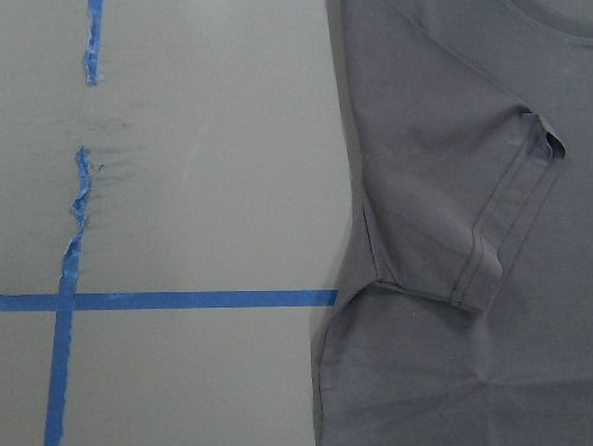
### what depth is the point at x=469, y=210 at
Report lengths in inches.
14.7 in

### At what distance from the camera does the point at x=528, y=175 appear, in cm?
38.6 cm

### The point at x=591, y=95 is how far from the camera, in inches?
16.3 in

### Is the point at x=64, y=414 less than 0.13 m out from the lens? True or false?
false

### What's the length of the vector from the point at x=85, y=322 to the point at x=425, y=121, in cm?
26.0 cm

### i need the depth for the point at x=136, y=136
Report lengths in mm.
370 mm

